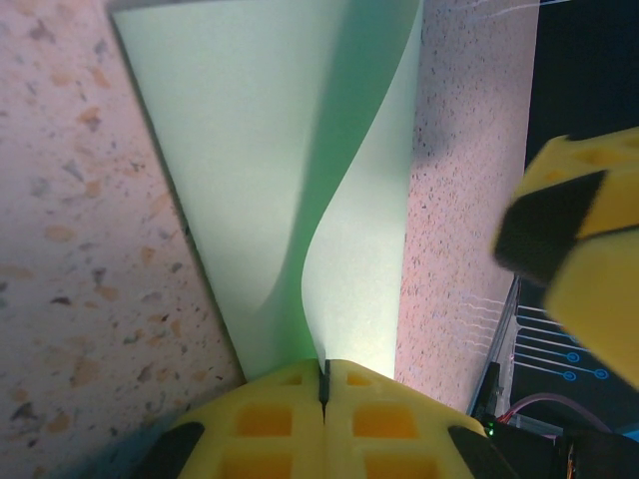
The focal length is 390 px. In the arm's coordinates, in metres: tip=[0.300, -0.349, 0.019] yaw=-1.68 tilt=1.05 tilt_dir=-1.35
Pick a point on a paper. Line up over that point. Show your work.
Paper: pixel (281, 100)
Where the gripper would land: (296, 372)
Error right in the image ≈ -0.006 m
Error up in the image ≈ 0.064 m
Image right, in the arm's axes = (cos(yaw), sin(yaw)) = (cos(-1.68), sin(-1.68)) = (-0.109, -0.994)
Image up, in the arm's axes = (-sin(yaw), cos(yaw)) = (0.994, -0.109)
Move = error right × image right + error up × image up = -0.006 × (-0.109, -0.994) + 0.064 × (0.994, -0.109) = (0.064, -0.001) m
Target = tip + move = (0.300, -0.349) + (0.064, -0.001) = (0.364, -0.350) m
Distance to move = √(0.064² + (-0.001)²) = 0.064 m
Already lined up (within 0.02 m)? 0.064 ≥ 0.02, so no
